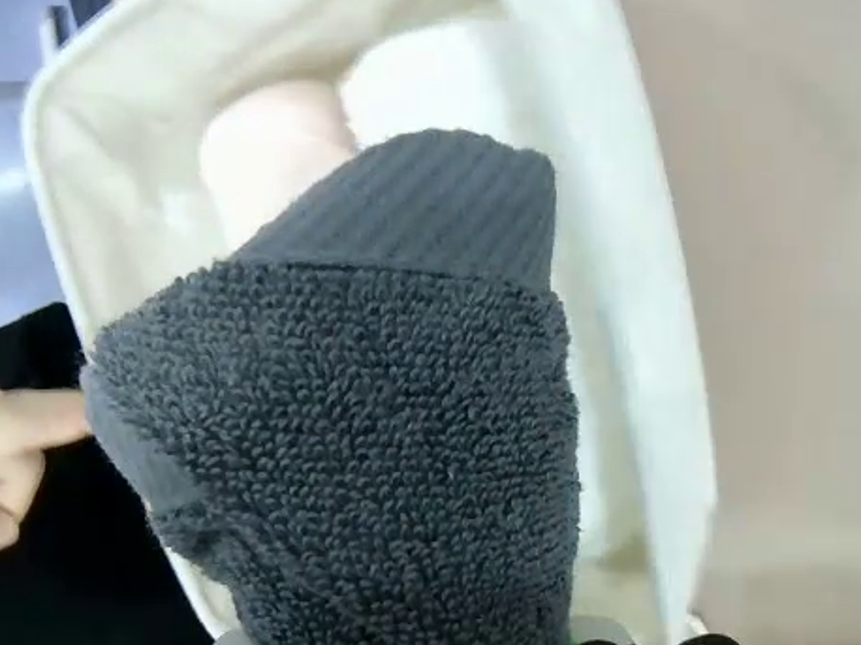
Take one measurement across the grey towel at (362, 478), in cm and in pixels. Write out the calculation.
True span ≈ 6.3 cm
Endpoints: (144, 499), (576, 458)
Span in the image = √((576 - 144)² + (499 - 458)²) = 434 px
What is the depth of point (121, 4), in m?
0.20
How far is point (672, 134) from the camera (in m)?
0.25
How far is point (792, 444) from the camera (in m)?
0.27
